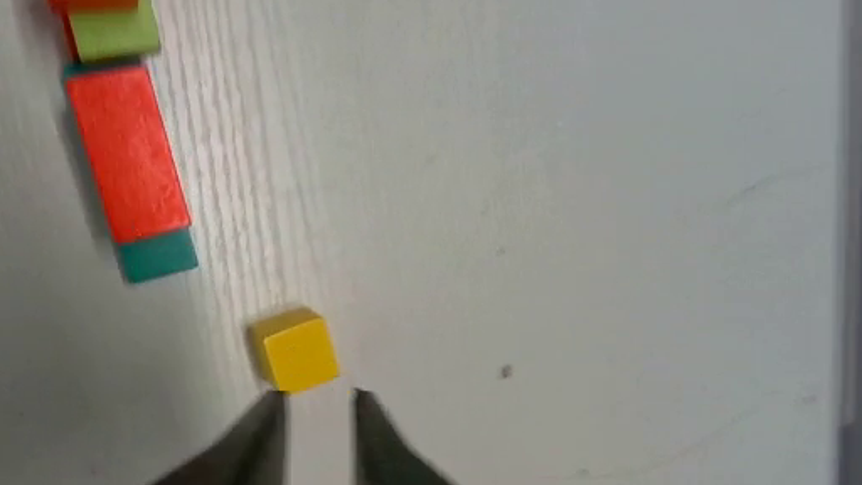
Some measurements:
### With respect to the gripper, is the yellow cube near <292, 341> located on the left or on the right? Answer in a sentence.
In the photo, the yellow cube near <292, 341> is found to the left of the gripper.

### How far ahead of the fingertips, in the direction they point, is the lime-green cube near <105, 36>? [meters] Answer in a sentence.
The along-axis distance from the fingertips to the lime-green cube near <105, 36> works out to 0.108 meters.

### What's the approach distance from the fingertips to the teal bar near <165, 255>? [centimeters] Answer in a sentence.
Looking down the gripper's axis, the fingertips are behind the teal bar near <165, 255> by 8.6 centimeters.

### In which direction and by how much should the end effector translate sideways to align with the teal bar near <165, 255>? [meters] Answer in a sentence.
I need to move sideways to line up with the teal bar near <165, 255>, and the move is 0.058 meters left.

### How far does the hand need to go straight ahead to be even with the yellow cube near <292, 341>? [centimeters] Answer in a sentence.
Depth-wise, along the approach, the yellow cube near <292, 341> lies in front of the fingers by 6.8 centimeters.

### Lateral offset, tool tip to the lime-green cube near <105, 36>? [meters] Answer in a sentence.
The lateral move that lines the hand up with the lime-green cube near <105, 36> is 0.066 meters left.

